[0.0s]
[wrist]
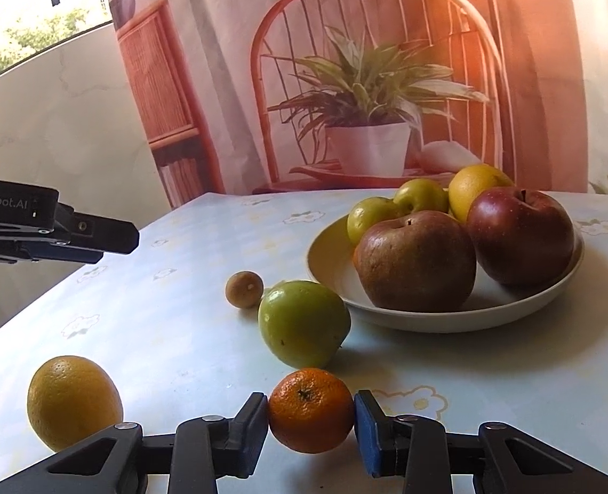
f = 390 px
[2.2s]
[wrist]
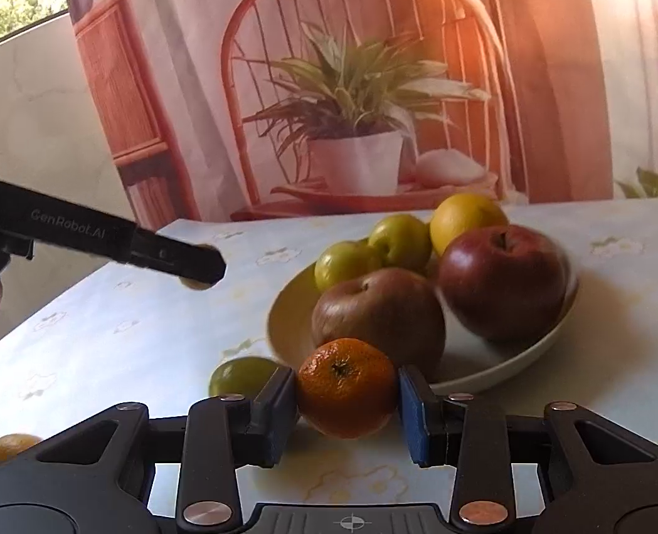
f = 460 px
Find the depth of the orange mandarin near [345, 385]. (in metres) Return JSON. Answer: {"answer_m": 0.124}
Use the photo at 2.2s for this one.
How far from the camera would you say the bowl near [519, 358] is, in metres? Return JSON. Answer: {"answer_m": 0.195}
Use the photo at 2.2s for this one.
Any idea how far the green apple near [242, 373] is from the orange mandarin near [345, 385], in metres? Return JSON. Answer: {"answer_m": 0.100}
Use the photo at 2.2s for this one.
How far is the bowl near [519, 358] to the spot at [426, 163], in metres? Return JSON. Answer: {"answer_m": 0.406}
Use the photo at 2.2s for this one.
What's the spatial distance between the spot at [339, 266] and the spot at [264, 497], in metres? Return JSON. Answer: {"answer_m": 0.158}
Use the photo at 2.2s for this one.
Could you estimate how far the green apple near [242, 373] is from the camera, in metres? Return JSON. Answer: {"answer_m": 0.212}
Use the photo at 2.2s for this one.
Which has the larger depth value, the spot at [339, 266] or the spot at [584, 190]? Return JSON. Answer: {"answer": "spot at [584, 190]"}
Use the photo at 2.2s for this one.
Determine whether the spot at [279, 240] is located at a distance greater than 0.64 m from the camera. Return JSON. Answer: {"answer": false}
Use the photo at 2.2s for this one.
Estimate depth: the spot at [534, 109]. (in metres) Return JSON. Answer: {"answer_m": 0.477}
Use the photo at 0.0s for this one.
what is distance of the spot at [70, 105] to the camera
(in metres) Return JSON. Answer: {"answer_m": 0.881}
